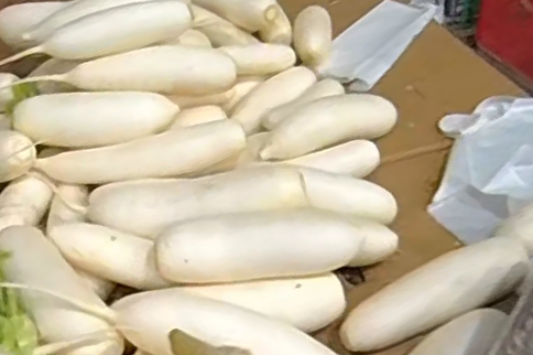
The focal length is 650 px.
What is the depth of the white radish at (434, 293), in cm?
71.9
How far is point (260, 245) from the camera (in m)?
0.694
